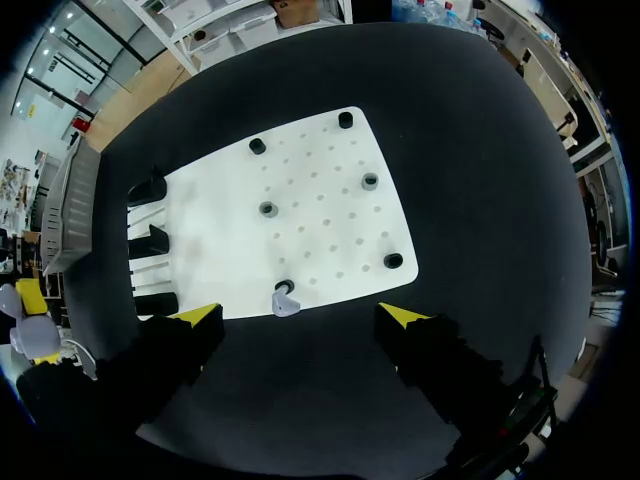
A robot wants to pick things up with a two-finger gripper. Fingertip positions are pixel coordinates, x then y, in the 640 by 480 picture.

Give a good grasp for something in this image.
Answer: [[270, 309], [310, 280]]

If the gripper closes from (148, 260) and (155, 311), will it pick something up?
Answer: No

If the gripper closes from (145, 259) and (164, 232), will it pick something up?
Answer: No

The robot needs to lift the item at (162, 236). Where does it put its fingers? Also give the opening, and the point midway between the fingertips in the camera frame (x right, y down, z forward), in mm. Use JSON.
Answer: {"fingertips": [[151, 222], [156, 272]], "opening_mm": 54, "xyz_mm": [-159, 14, 177]}

